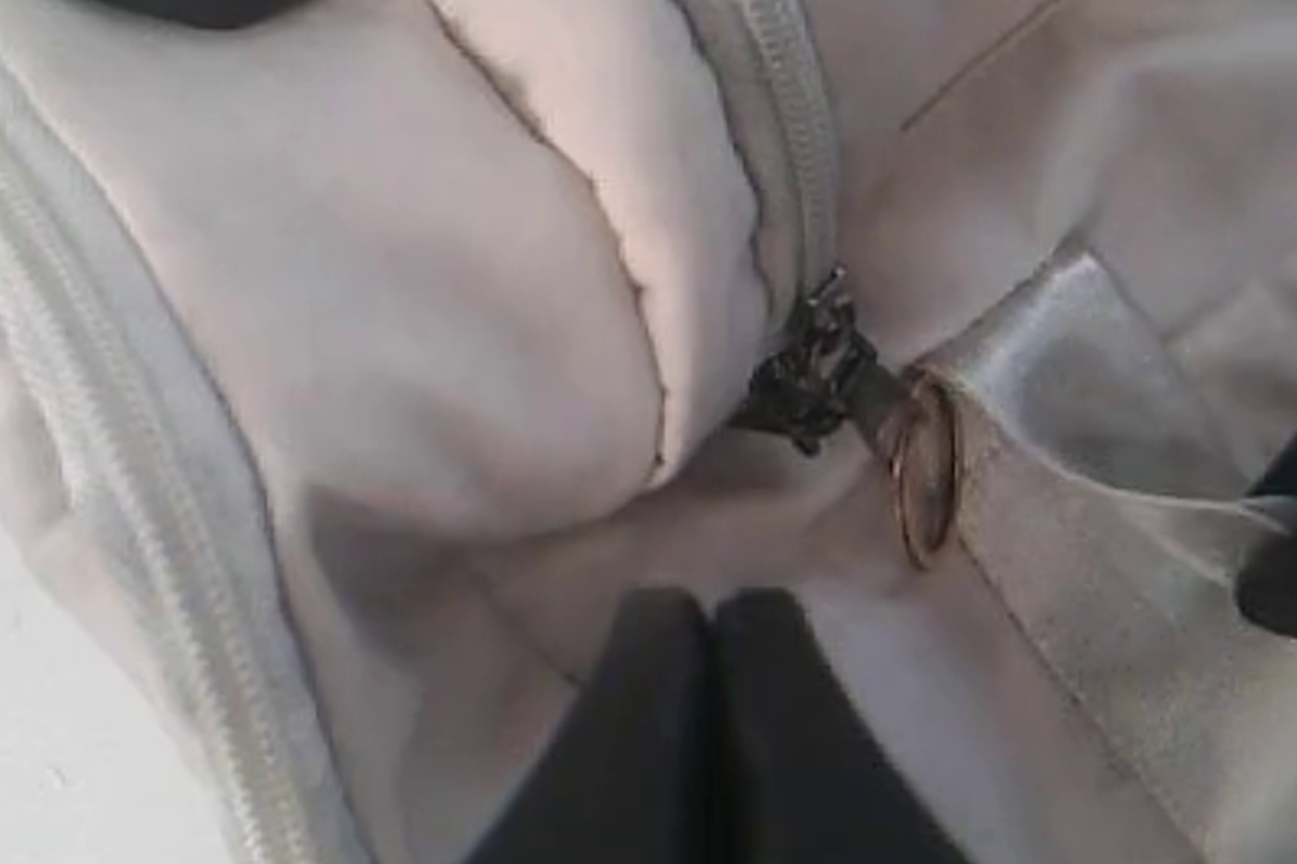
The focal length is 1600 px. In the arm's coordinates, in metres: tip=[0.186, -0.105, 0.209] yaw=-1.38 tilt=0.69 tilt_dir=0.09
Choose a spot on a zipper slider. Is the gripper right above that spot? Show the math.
Zipper slider: at (813, 373)
Spot straight below the gripper: (605, 787)
Error right in the picture ≈ 0.025 m
Error up in the picture ≈ 0.053 m
Picture right, in the arm's axes = (cos(yaw), sin(yaw)) = (cos(-1.38), sin(-1.38)) = (0.190, -0.982)
Picture up, in the arm's axes = (-sin(yaw), cos(yaw)) = (0.982, 0.190)
Move = error right * picture right + error up * picture up = 0.025 * (0.190, -0.982) + 0.053 * (0.982, 0.190) = (0.057, -0.014) m
Target = tip + move = (0.186, -0.105) + (0.057, -0.014) = (0.243, -0.119) m
Distance to move = sqrt(0.057^2 + (-0.014)^2) = 0.059 m
Lined up (within 0.02 m)? 0.059 >= 0.02, so no
